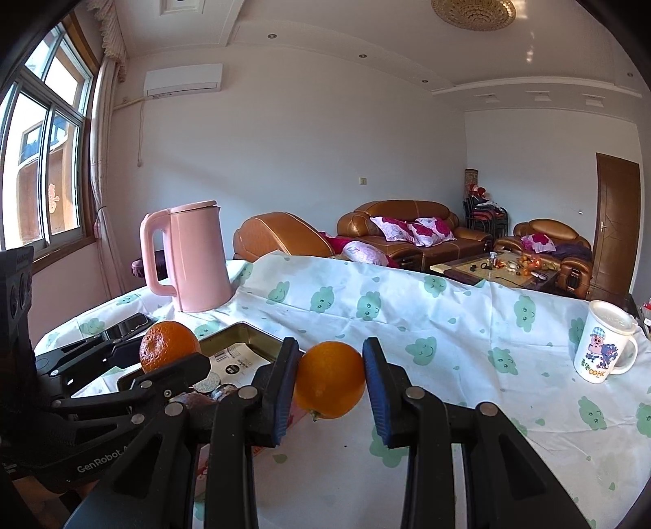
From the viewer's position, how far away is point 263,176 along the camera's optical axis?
2.344 m

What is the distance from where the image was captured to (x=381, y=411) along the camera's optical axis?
0.249ft

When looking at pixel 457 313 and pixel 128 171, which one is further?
pixel 128 171

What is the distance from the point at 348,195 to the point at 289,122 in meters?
1.126

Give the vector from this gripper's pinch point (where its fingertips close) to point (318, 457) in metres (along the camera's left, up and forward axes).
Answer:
(0.010, -0.121, 0.052)

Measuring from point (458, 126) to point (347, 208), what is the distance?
3.026 m

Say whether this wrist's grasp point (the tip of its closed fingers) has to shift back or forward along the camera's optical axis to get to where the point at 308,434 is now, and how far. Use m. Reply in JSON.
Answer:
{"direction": "forward", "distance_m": 0.078}

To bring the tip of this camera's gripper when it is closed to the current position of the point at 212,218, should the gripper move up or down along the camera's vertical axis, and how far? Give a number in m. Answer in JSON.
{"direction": "up", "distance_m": 0.161}

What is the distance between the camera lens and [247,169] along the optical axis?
2240 millimetres

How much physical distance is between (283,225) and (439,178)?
324.5cm

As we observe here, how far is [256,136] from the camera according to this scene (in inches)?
85.69

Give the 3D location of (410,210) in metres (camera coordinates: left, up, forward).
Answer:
(-1.069, 0.913, 3.063)

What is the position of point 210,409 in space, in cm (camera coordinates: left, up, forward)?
(4.1, -4.5, 7.1)

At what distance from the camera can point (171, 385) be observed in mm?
110

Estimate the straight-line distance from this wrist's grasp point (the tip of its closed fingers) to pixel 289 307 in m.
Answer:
0.348

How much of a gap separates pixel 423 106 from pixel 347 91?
145.5 centimetres

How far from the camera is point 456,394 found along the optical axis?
239 millimetres

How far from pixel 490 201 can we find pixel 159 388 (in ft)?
14.946

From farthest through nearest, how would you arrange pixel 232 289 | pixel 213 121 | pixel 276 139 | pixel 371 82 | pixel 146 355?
pixel 371 82, pixel 276 139, pixel 213 121, pixel 232 289, pixel 146 355

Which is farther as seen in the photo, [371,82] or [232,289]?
[371,82]

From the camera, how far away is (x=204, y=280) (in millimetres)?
457

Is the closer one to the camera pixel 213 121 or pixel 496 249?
pixel 213 121

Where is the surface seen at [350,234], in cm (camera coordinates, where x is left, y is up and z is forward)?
(-24.2, 49.3, 268.1)

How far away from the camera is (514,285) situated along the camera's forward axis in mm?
1346

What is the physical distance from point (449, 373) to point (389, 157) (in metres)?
3.345

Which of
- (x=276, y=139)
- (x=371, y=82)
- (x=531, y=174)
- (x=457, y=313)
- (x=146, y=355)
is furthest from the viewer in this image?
(x=531, y=174)

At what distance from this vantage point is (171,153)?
5.929 feet
